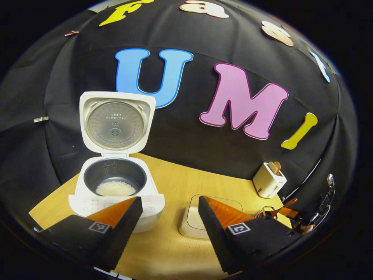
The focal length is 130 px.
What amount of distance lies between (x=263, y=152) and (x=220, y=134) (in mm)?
280

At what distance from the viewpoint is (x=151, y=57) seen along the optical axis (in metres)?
0.384

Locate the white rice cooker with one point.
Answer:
[115, 194]

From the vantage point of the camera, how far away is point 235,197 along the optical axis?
56.3 centimetres

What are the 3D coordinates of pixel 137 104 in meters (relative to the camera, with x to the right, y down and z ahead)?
(-0.148, -0.126, 0.351)

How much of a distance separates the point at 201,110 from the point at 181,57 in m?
0.263

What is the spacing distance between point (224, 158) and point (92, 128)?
24.45 inches

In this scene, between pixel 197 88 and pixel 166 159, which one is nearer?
pixel 197 88

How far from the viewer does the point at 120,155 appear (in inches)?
16.63

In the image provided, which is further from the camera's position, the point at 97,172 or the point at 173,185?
the point at 173,185

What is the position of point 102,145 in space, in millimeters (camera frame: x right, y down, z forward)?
(-301, 19, 371)

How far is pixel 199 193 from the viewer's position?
1.796 ft

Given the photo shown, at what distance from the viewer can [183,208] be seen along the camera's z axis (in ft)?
1.421

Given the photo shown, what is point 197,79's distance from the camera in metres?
0.428

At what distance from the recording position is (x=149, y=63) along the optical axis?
1.304 ft

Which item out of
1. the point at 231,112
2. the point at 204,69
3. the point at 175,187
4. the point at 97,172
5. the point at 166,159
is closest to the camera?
the point at 97,172

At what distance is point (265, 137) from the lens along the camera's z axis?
20.68 inches

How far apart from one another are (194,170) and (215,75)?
0.576m
